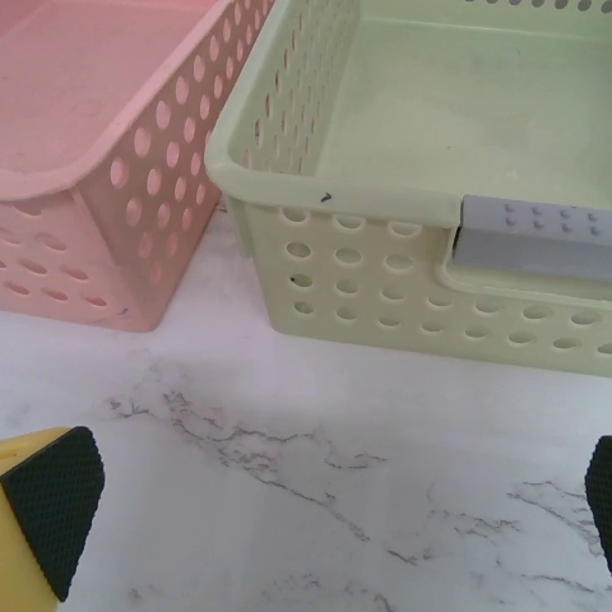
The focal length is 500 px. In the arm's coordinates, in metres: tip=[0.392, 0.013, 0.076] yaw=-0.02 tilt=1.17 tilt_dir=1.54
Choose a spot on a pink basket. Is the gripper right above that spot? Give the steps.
Pink basket: at (77, 107)
Going straight down, the gripper lands at: (339, 543)
Gap right in the image ~ -0.151 m
Gap up in the image ~ 0.223 m
Image right, in the arm's axes = (cos(yaw), sin(yaw)) = (cos(-0.02), sin(-0.02)) = (1.000, -0.020)
Image up, in the arm's axes = (-sin(yaw), cos(yaw)) = (0.020, 1.000)
Move = gap right * image right + gap up * image up = -0.151 * (1.000, -0.020) + 0.223 * (0.020, 1.000) = (-0.147, 0.226) m
New position = tip + move = (0.392, 0.013) + (-0.147, 0.226) = (0.245, 0.239) m
Distance to move = sqrt((-0.147)**2 + 0.226**2) = 0.270 m
Lined up (within 0.02 m)? 0.270 >= 0.02, so no
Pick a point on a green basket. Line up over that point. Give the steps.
Green basket: at (374, 111)
Going straight down, the gripper lands at: (339, 543)
Gap right in the image ~ 0.017 m
Gap up in the image ~ 0.221 m
Image right, in the arm's axes = (cos(yaw), sin(yaw)) = (cos(-0.02), sin(-0.02)) = (1.000, -0.020)
Image up, in the arm's axes = (-sin(yaw), cos(yaw)) = (0.020, 1.000)
Move = gap right * image right + gap up * image up = 0.017 * (1.000, -0.020) + 0.221 * (0.020, 1.000) = (0.021, 0.221) m
New position = tip + move = (0.392, 0.013) + (0.021, 0.221) = (0.413, 0.234) m
Distance to move = sqrt(0.021**2 + 0.221**2) = 0.222 m
Lined up already (within 0.02 m)? 0.222 >= 0.02, so no
